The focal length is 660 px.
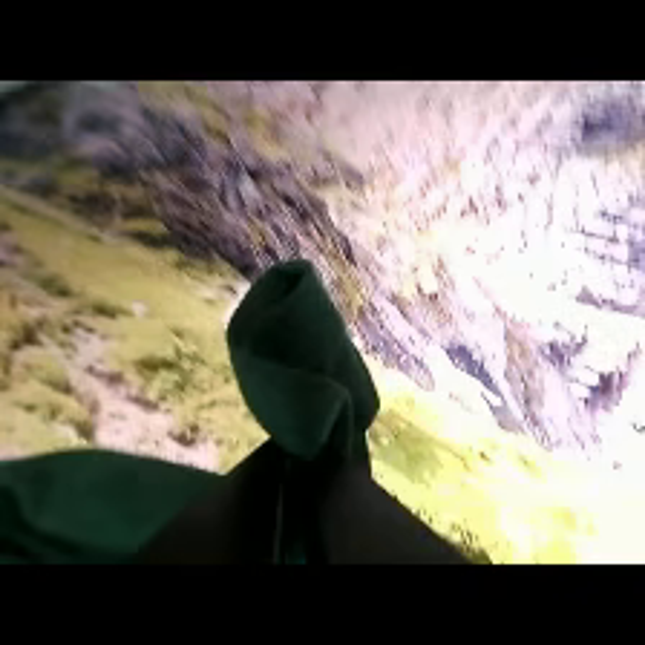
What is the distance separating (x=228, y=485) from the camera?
5.88 inches
